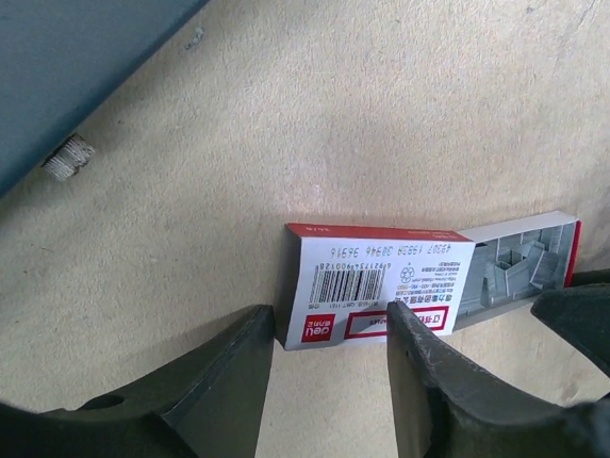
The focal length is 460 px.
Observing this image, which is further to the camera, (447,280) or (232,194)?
(447,280)

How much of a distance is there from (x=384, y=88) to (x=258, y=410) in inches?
4.03

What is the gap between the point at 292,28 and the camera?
12.9 centimetres

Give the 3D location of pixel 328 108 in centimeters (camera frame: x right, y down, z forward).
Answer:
(0.7, -3.7, 14.0)

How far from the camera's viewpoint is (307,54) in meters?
0.13

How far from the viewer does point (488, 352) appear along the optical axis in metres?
0.20

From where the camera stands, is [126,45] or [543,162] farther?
[543,162]

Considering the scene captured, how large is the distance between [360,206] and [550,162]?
91 millimetres

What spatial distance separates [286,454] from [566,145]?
16.9 centimetres

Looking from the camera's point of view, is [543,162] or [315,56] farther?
[543,162]

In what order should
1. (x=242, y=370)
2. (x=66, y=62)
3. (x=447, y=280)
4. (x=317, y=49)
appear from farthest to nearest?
(x=447, y=280), (x=317, y=49), (x=242, y=370), (x=66, y=62)

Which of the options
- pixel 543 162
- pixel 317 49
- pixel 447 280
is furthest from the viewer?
pixel 543 162

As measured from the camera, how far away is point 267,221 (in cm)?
14.3

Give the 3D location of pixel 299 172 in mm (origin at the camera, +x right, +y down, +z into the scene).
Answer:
(-1, -18, 143)

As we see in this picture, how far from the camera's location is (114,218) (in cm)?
12.8

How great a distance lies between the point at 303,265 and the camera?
0.13 metres

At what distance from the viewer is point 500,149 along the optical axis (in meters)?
0.17

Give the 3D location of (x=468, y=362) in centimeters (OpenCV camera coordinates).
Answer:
(3.4, 2.7, 9.1)

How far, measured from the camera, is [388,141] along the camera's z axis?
0.15 metres

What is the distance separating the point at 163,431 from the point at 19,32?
0.200ft

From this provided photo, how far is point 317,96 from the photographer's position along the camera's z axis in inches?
5.41

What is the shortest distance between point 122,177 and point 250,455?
0.08m
